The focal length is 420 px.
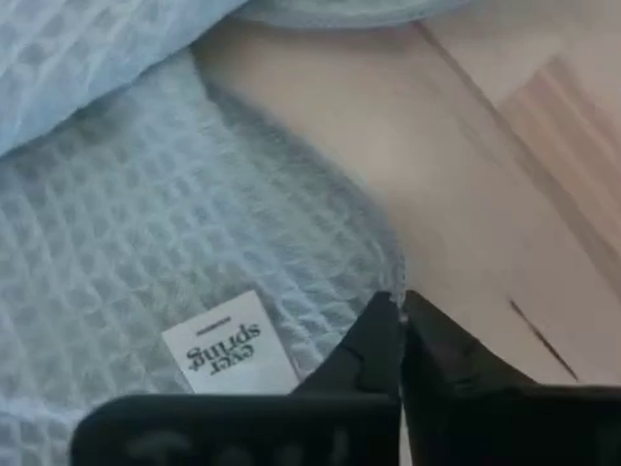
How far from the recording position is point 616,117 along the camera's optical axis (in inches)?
3.96

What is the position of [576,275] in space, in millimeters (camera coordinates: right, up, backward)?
(68, -11, -102)

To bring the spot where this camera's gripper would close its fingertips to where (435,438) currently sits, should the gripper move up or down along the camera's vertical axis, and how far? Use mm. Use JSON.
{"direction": "down", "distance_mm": 19}

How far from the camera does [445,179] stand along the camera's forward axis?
0.346ft

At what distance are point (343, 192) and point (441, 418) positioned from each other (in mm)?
56

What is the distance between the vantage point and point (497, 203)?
0.341 ft

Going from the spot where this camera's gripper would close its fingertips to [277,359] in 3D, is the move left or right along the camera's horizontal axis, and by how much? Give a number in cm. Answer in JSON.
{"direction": "left", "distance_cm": 2.8}

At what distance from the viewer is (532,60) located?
0.338 ft

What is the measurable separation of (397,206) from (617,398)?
0.074 m

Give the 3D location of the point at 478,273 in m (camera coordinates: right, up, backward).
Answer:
(0.043, -0.010, -0.105)

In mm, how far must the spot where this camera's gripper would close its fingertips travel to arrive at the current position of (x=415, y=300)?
12

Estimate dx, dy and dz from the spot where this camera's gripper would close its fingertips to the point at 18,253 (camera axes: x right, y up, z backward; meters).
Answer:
(-0.091, 0.014, 0.000)

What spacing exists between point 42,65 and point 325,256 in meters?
0.075

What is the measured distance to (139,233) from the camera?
0.106 m

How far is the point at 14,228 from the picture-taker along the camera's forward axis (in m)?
0.108

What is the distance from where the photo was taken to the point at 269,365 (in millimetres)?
103

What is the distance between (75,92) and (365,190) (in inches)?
2.75

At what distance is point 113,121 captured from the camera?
106 millimetres

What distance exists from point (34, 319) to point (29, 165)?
37mm

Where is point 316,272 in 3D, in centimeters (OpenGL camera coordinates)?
(0.2, -1.0, -10.3)

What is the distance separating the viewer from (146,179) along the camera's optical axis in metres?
0.106

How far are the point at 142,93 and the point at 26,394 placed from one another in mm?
77
